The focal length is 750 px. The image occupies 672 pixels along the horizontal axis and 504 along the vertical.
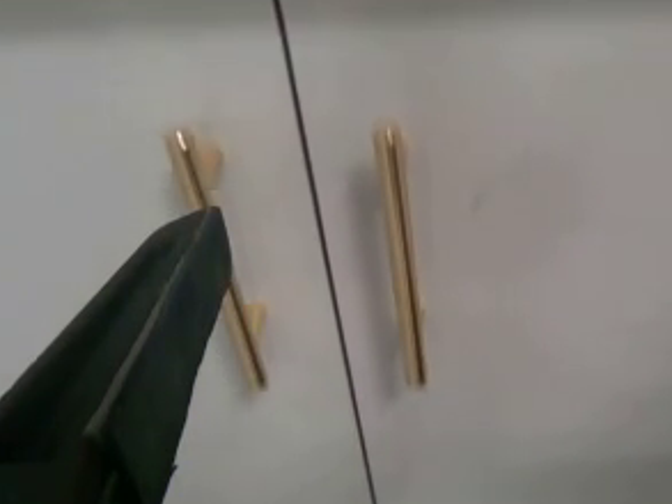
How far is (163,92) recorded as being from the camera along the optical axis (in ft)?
0.96

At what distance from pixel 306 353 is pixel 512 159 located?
163 millimetres

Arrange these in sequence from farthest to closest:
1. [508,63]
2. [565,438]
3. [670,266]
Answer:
[565,438]
[670,266]
[508,63]

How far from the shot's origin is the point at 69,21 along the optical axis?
0.904 ft

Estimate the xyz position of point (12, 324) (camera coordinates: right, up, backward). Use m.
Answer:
(-0.159, -0.037, -0.402)

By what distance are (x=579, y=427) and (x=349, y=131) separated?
25.5cm

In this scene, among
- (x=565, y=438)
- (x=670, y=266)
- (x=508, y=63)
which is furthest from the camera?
(x=565, y=438)

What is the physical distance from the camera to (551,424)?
1.435ft

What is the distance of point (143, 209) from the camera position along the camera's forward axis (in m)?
0.34

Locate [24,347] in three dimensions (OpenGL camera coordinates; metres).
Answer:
(-0.159, -0.050, -0.416)

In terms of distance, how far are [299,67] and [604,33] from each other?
11.1cm

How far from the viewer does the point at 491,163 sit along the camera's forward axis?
300 mm

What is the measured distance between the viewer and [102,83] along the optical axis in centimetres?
29.3

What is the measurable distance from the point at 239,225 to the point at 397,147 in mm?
88

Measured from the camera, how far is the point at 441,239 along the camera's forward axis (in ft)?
1.09

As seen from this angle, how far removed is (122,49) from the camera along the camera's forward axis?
28.1cm

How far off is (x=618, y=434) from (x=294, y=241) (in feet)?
0.81

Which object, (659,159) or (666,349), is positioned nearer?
(659,159)

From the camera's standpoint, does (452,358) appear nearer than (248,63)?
No

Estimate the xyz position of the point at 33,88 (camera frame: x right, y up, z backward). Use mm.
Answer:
(-110, 61, -298)

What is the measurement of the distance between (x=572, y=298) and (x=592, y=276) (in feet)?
0.06

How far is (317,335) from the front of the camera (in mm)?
390
